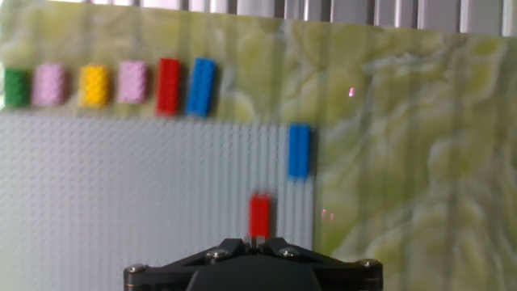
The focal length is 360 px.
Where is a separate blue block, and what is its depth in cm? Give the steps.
Position in the image: (202, 84)
Edges: (196, 115), (206, 59)
Size in pixels = sqrt((206 - 196)^2 + (115 - 59)^2) = 57 px
Real size: about 4.7 cm
Distance from the camera = focal length * real size / size in pixels = 360 * 4.7 / 57 = 29.7 cm
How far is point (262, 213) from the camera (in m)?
0.303
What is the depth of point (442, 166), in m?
0.318
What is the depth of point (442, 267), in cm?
32.0
